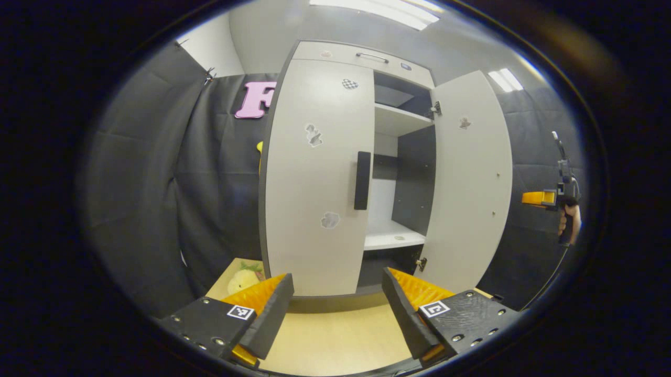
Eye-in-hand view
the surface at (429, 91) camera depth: 45 cm
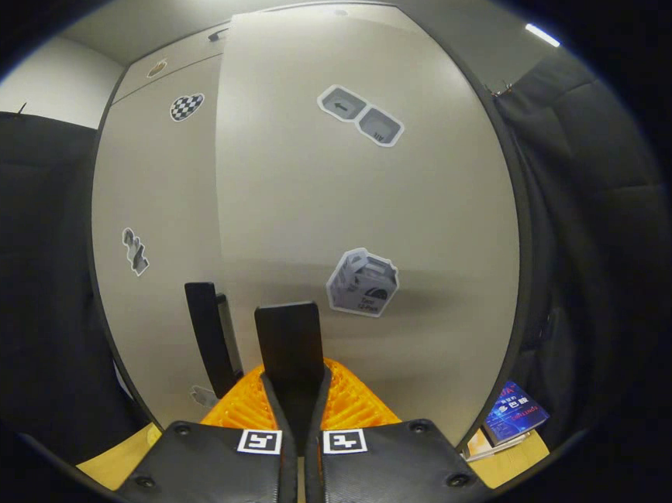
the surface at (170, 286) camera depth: 21 cm
